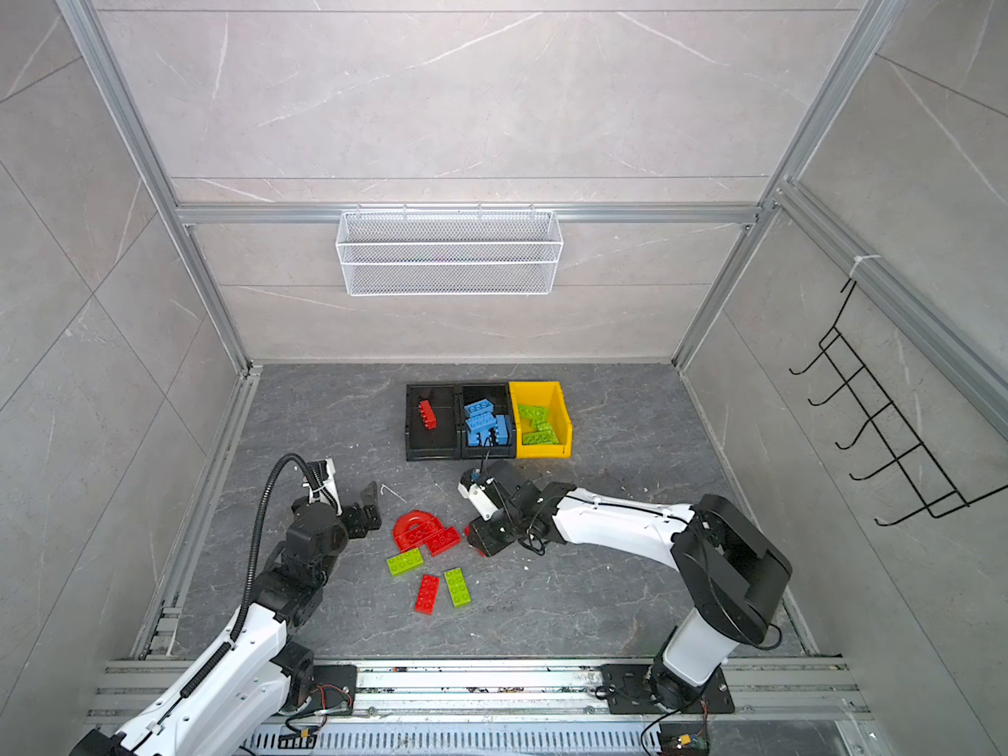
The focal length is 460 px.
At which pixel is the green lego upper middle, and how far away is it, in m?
(542, 434), 1.055 m
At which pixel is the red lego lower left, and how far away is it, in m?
(428, 593), 0.835 m
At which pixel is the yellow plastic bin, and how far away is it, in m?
(542, 418), 1.106 m
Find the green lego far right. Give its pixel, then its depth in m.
(535, 416), 1.094 m
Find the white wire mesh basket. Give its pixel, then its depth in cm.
(372, 261), 95.6 cm
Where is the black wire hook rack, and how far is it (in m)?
(940, 497), 0.590 m
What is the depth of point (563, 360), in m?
1.26
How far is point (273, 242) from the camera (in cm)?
99.1
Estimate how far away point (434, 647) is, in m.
0.80
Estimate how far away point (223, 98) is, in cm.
78.8
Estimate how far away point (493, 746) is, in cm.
71.1
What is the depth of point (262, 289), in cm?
109.3
